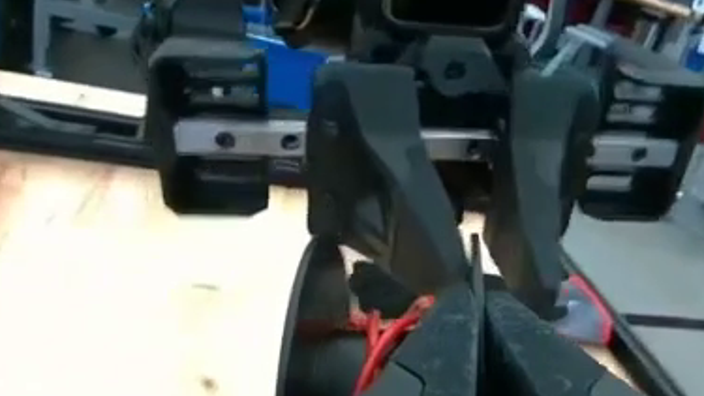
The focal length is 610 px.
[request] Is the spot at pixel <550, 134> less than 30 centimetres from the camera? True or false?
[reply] true
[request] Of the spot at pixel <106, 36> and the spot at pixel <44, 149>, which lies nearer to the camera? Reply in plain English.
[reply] That would be the spot at pixel <44, 149>.
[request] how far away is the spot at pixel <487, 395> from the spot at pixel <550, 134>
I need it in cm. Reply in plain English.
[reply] They're about 11 centimetres apart.
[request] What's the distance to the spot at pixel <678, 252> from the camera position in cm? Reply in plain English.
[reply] Its depth is about 265 centimetres.
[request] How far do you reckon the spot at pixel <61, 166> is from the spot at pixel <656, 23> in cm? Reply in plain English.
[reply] My estimate is 362 centimetres.
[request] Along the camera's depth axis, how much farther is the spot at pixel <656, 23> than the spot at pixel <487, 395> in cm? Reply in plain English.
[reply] 330 centimetres farther.
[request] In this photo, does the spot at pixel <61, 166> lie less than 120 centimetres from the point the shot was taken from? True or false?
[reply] true
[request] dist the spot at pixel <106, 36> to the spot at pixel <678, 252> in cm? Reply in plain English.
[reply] Roughly 271 centimetres.
